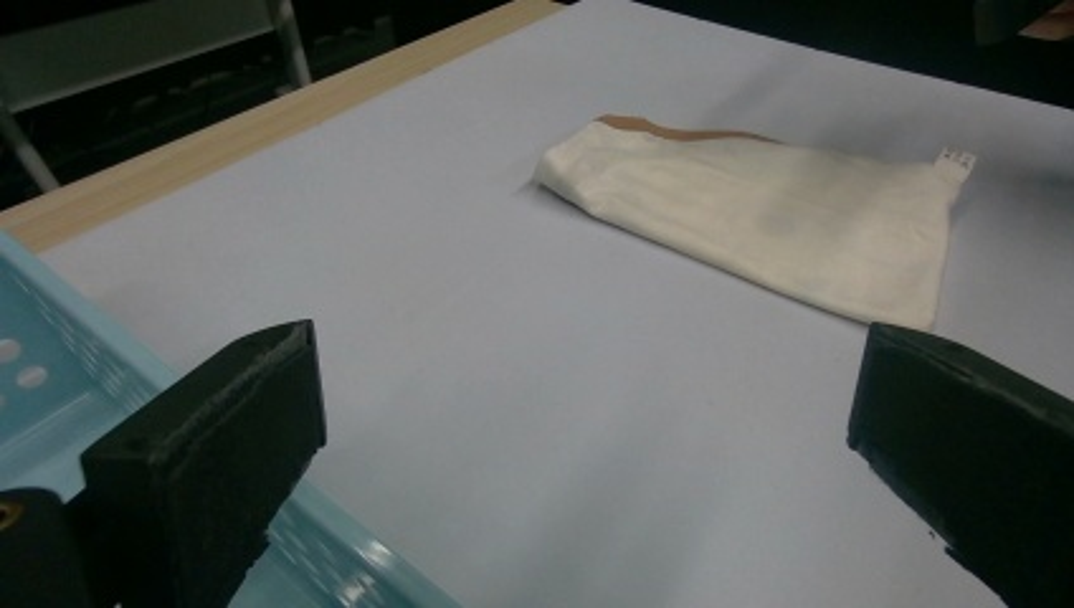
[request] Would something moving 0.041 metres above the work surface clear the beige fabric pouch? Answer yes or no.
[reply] yes
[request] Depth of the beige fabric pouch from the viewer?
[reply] approximately 0.318 metres
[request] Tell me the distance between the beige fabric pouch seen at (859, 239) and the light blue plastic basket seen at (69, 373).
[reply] approximately 0.396 metres
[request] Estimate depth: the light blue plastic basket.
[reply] approximately 0.222 metres
